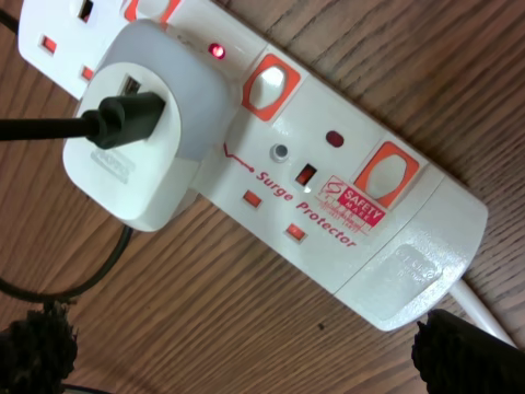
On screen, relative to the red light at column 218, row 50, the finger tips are lower.
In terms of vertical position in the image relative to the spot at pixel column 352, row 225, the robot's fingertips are further down.
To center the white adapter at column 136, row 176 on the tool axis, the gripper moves 4 cm to the left and 3 cm up.
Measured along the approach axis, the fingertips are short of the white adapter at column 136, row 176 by 3 cm.
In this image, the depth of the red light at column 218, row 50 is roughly 13 cm.
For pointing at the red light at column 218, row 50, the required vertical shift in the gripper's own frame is up.
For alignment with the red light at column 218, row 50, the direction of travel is left.
